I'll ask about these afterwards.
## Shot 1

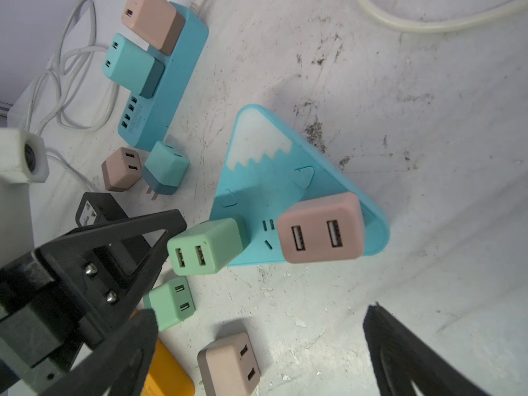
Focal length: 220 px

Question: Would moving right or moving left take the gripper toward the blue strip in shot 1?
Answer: left

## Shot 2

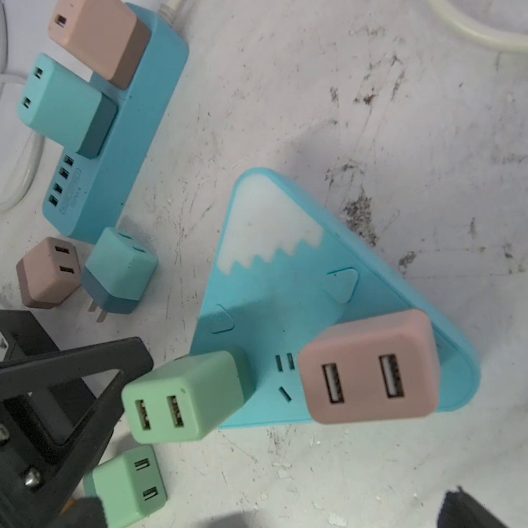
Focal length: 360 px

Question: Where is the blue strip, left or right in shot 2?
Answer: left

